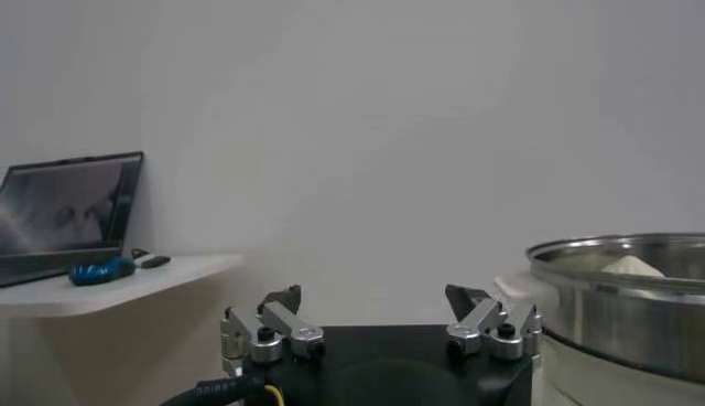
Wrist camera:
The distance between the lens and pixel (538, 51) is sixty-three centimetres.
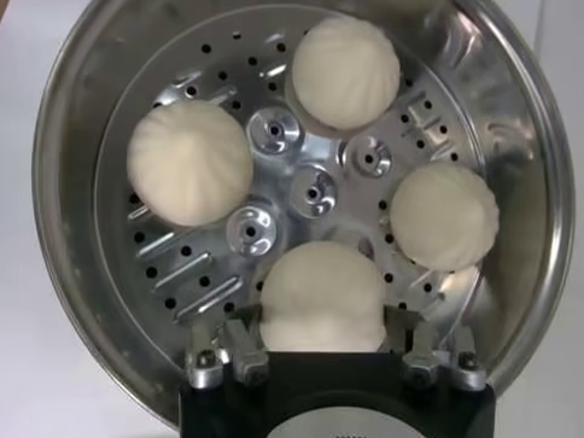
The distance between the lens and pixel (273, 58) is twenty-nine centimetres.
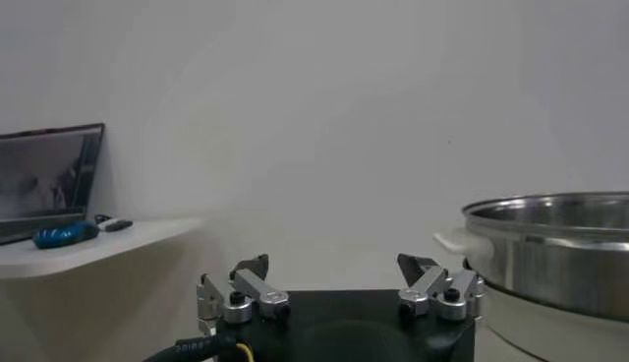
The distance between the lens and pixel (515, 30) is sixty-one centimetres.
